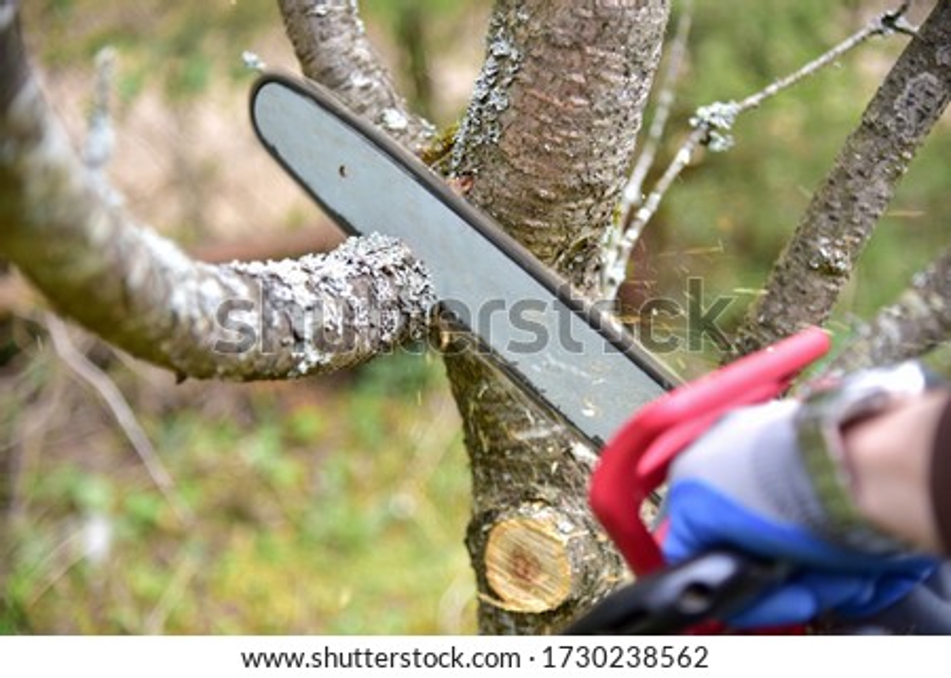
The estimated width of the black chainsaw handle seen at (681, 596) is 3.3 cm.
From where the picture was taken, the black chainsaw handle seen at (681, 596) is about 88.5 cm away.
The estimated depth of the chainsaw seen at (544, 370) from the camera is 120.1 cm.
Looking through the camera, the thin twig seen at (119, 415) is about 228.4 cm away.
